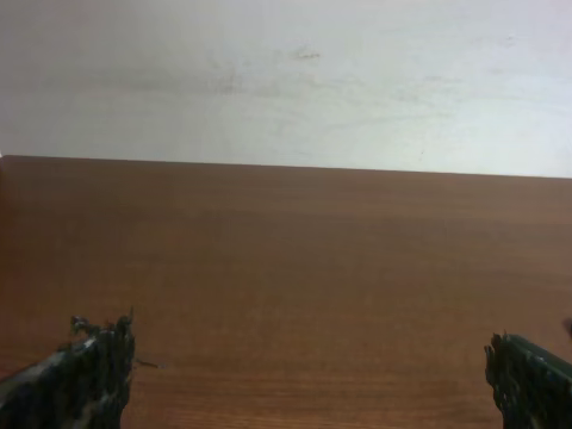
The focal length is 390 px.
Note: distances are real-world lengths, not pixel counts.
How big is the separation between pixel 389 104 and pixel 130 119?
402 mm

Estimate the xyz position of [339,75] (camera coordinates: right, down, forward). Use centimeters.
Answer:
(7.7, -20.0, 55.2)

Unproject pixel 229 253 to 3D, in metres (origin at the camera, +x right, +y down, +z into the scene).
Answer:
(-0.061, 0.042, 0.429)

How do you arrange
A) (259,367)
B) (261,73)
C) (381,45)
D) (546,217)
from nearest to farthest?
(259,367) < (546,217) < (381,45) < (261,73)

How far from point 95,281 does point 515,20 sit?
0.592 m

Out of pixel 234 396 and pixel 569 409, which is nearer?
pixel 569 409

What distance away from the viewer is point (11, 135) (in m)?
0.671

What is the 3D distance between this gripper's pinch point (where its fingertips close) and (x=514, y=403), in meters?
0.047

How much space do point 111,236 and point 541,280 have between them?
0.473 meters

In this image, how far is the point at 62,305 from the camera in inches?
14.34

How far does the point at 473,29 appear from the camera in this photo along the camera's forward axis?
49.7 centimetres

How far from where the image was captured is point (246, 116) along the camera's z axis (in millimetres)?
602

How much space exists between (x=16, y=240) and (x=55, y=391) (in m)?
0.464

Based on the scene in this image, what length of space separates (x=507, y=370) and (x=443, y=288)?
11.88 inches

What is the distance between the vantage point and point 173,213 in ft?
1.669

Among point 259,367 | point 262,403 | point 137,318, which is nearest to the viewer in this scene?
point 262,403

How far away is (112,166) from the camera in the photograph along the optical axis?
2.112ft

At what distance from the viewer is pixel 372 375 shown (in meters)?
0.286

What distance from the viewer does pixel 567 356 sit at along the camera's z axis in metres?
0.291

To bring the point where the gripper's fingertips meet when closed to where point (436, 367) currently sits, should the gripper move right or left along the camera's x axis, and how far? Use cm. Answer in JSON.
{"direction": "right", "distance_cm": 11.0}

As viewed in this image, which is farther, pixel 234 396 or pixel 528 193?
pixel 528 193

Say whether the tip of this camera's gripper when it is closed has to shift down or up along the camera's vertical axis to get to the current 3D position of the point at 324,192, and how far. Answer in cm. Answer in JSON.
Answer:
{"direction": "up", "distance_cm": 6.5}

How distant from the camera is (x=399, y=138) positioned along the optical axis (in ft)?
1.921

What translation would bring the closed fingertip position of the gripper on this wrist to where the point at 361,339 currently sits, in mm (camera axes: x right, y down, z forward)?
(56, 70, 223)

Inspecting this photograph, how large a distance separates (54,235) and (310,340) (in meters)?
0.335

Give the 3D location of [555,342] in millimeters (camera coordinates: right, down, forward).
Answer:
(226, 108, 303)

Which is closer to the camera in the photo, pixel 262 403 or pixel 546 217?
pixel 262 403
